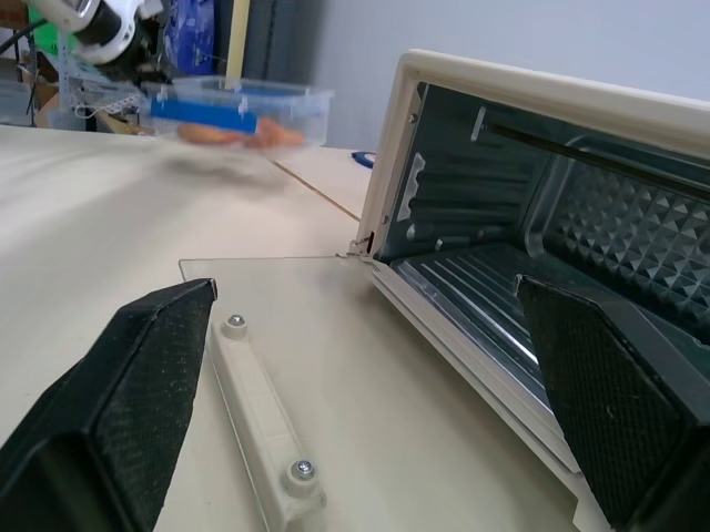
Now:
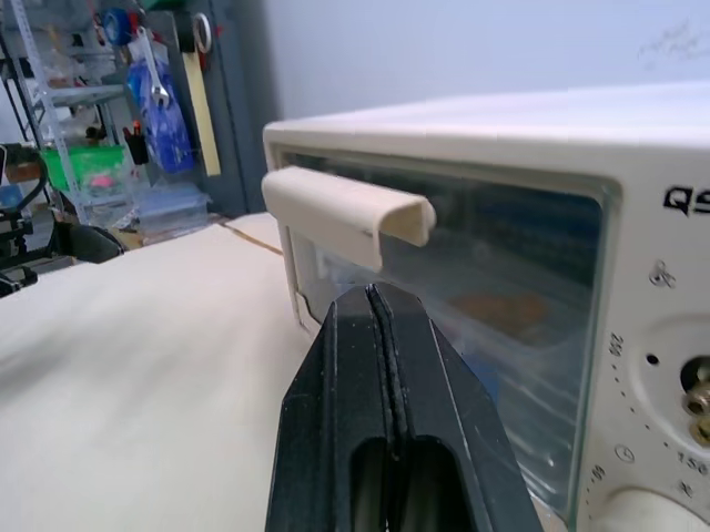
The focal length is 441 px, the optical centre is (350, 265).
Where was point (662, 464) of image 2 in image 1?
out of view
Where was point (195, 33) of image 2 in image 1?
out of view
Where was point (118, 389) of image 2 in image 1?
[153, 267]
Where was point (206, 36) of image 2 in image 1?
out of view
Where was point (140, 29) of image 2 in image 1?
out of view
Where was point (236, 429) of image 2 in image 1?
[290, 339]
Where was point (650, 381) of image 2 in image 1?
out of view
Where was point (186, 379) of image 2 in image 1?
[228, 278]
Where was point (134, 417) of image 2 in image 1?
hidden
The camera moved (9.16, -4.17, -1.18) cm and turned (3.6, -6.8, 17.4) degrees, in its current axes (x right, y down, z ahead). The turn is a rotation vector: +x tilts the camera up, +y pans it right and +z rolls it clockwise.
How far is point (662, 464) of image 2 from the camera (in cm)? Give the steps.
Same point in image 1: out of view, so can't triangulate
Depth ≈ 12.3 cm
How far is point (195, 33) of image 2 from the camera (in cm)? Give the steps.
Same point in image 1: out of view, so can't triangulate
Depth ≈ 108.6 cm
